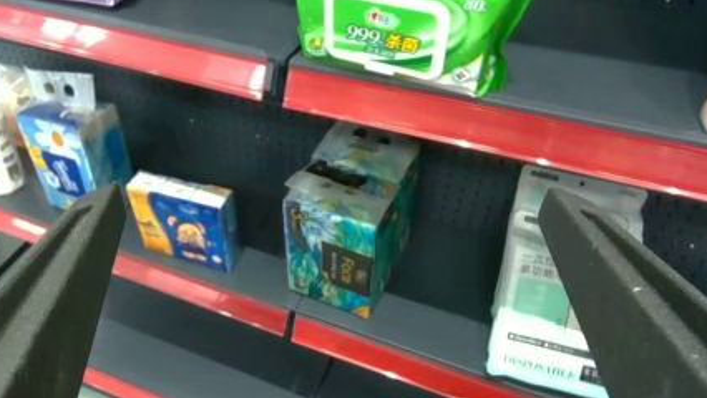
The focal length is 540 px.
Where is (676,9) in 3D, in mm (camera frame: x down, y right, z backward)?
(-209, 354, -658)

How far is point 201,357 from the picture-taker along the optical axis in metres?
1.059

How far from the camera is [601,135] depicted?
480 millimetres

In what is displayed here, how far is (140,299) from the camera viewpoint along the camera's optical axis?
115.0cm

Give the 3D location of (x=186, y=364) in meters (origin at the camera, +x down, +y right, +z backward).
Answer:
(0.326, -0.329, -1.040)

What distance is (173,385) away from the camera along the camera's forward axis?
1.000 m

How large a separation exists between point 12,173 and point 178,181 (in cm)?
34.0

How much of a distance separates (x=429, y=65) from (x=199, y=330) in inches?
32.35

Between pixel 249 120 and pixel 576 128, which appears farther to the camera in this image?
pixel 249 120

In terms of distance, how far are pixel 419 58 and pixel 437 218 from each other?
0.447 m

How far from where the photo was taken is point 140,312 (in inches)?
44.16

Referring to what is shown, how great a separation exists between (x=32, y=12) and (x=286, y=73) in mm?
314

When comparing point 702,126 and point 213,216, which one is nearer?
point 702,126

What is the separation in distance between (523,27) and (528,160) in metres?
0.204

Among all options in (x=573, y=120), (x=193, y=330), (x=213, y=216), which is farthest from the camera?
(x=193, y=330)

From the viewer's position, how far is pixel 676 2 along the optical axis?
65.6cm

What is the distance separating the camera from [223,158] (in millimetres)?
951

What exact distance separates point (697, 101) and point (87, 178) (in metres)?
0.762

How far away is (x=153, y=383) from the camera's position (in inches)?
39.17

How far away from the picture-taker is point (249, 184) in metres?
0.953

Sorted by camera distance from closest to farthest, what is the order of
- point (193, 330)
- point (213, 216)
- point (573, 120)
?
point (573, 120) → point (213, 216) → point (193, 330)

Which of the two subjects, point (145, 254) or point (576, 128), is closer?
point (576, 128)

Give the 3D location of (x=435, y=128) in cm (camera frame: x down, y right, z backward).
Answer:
(-6.3, 7.3, -51.1)
